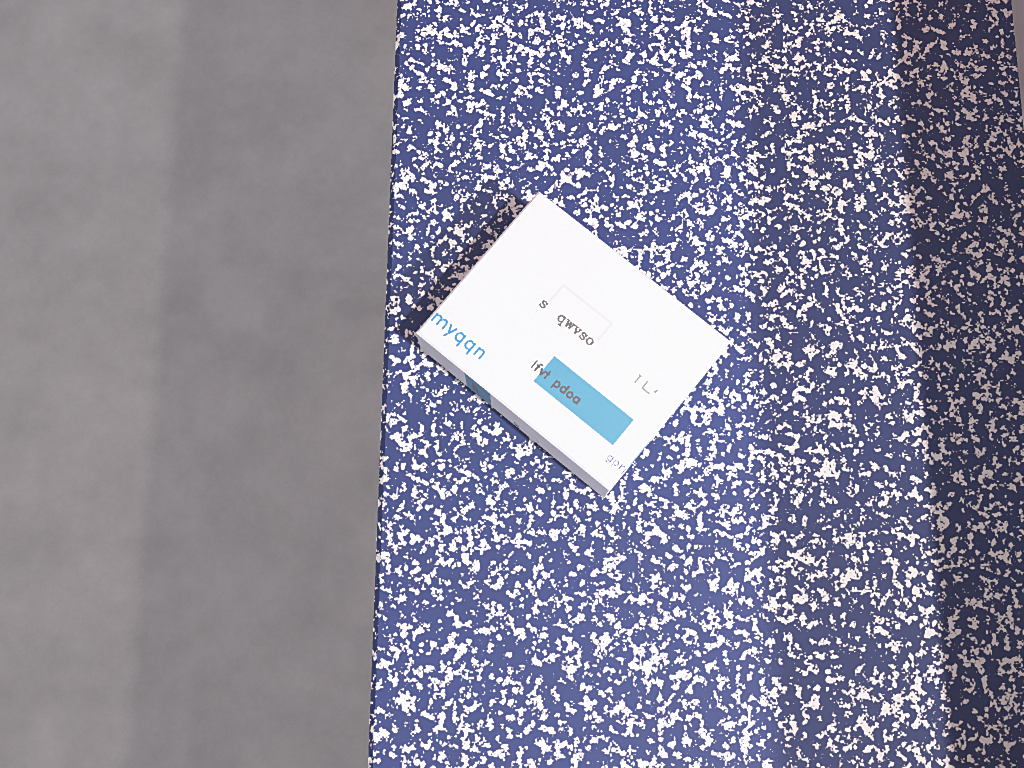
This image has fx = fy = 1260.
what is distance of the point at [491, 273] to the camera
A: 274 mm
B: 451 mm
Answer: B
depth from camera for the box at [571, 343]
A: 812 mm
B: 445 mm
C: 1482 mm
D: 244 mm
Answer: B
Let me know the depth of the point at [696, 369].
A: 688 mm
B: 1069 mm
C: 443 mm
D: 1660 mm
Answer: C
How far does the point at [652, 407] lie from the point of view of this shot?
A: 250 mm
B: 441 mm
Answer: B
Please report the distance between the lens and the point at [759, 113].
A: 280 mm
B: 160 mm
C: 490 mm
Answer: C
